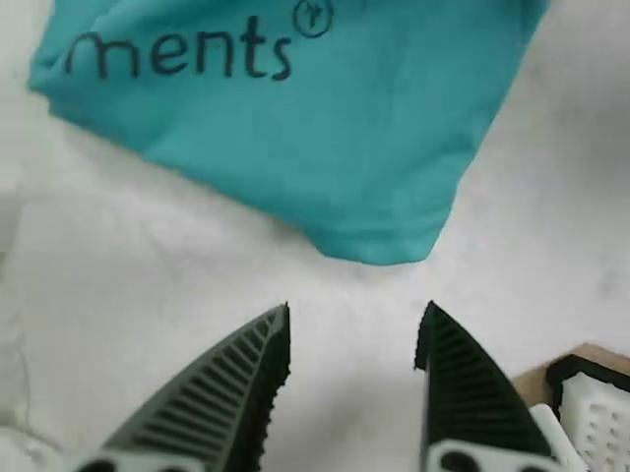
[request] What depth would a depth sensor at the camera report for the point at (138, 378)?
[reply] 216 millimetres
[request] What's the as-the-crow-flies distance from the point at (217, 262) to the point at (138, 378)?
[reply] 76 millimetres
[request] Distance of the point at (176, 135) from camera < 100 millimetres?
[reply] nope
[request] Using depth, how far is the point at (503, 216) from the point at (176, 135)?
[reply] 132 millimetres
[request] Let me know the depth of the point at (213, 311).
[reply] 201 millimetres
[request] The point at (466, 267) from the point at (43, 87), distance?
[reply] 182 millimetres
